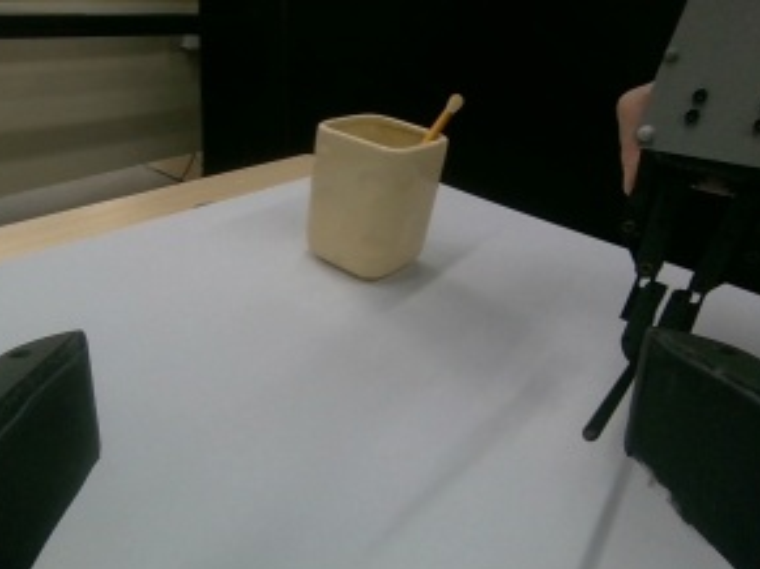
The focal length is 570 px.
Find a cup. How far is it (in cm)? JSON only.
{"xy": [377, 163], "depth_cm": 40.3}
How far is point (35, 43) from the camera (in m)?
1.381
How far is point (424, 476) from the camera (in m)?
0.292
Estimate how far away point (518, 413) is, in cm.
34.2
